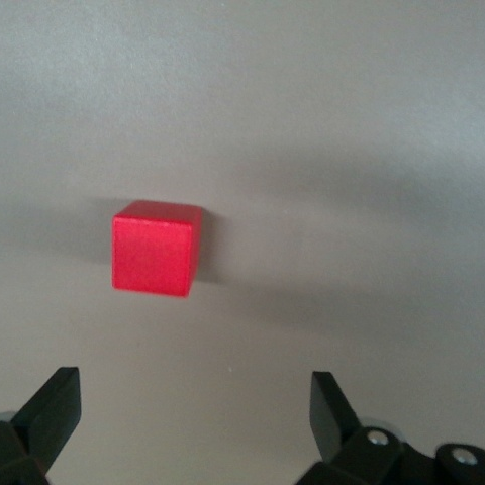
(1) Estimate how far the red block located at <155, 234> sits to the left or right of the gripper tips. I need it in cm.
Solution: left: 2.9 centimeters
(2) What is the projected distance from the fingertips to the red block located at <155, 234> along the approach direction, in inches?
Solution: 2.9 inches
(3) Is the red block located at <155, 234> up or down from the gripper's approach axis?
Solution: up
